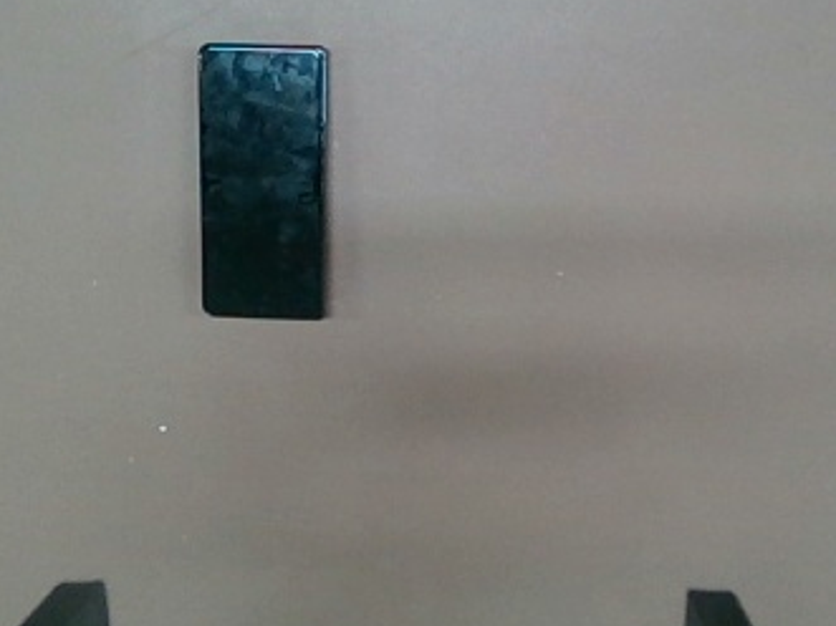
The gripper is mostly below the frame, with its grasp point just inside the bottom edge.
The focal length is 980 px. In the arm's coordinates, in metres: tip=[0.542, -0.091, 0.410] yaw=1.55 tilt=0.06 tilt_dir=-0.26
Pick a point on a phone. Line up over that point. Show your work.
Phone: pixel (266, 94)
Where the gripper would land: (455, 235)
Error right in the image ≈ -0.105 m
Error up in the image ≈ 0.084 m
Image right, in the arm's axes = (cos(yaw), sin(yaw)) = (cos(1.55), sin(1.55)) = (0.021, 1.000)
Image up, in the arm's axes = (-sin(yaw), cos(yaw)) = (-1.000, 0.021)
Move = error right × image right + error up × image up = -0.105 × (0.021, 1.000) + 0.084 × (-1.000, 0.021) = (-0.086, -0.103) m
New position = tip + move = (0.542, -0.091) + (-0.086, -0.103) = (0.456, -0.194) m
Length of the move = √((-0.086)² + (-0.103)²) = 0.134 m
Lined up to begin with (within 0.02 m)? 0.134 ≥ 0.02, so no
